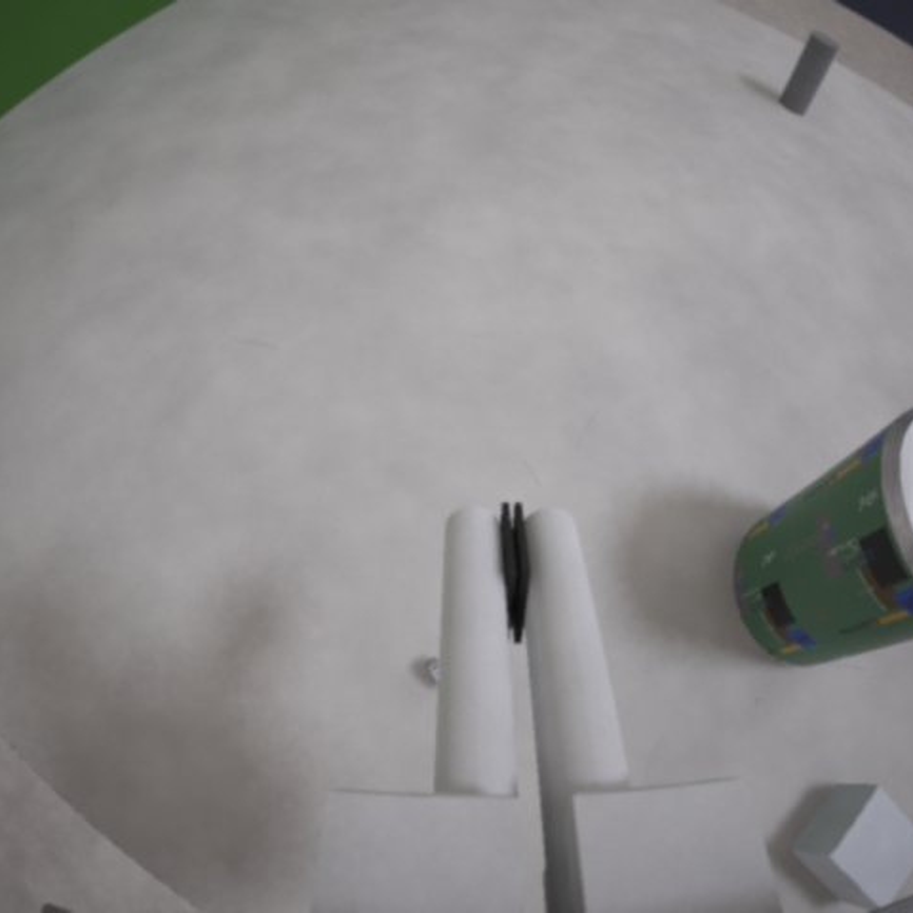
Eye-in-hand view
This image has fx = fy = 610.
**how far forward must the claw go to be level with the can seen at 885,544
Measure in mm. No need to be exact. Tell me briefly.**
22 mm forward.

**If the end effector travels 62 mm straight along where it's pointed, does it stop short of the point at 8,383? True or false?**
True.

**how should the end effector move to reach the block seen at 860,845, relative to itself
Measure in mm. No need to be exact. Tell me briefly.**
148 mm right, 145 mm down and 27 mm back, gripper frame.

